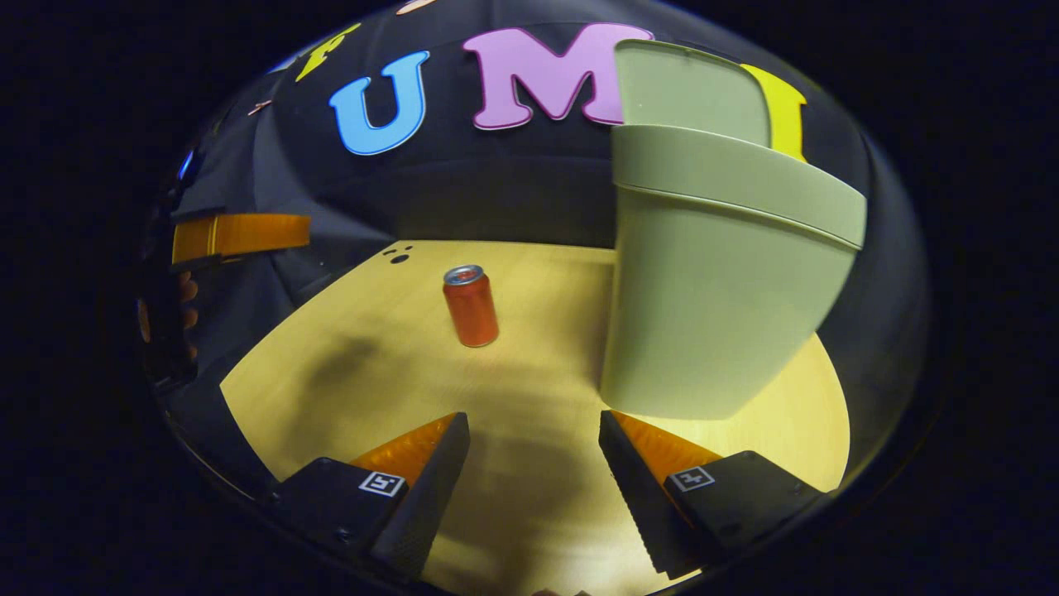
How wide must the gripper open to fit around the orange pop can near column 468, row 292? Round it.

Around 6 cm across.

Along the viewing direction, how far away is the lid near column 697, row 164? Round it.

Roughly 9 cm from the viewpoint.

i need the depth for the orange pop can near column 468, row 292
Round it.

About 31 cm.

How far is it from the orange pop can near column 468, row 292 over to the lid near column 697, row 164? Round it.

I'd say 28 cm.

